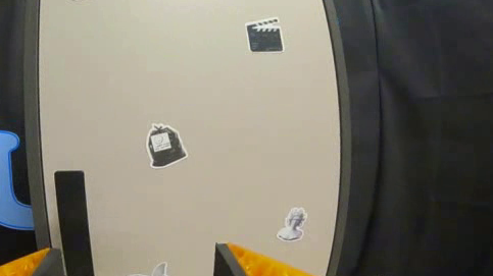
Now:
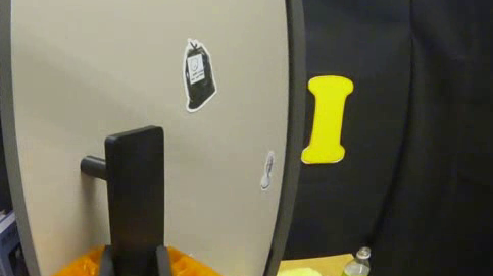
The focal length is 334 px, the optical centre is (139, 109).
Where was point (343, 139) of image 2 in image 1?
hidden
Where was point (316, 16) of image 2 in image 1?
hidden
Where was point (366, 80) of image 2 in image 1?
hidden
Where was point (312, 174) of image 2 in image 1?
hidden
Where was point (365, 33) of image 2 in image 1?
hidden
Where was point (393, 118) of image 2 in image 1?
[365, 158]
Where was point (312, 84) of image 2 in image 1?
hidden
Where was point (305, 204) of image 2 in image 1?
hidden
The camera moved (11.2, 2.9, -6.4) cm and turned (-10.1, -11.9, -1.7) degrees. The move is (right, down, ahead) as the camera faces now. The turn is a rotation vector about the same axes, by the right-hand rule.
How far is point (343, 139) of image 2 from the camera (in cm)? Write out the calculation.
In image 1: hidden, so can't triangulate
Depth by eye ≈ 82.7 cm
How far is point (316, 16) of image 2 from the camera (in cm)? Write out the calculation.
In image 1: hidden, so can't triangulate
Depth by eye ≈ 79.8 cm
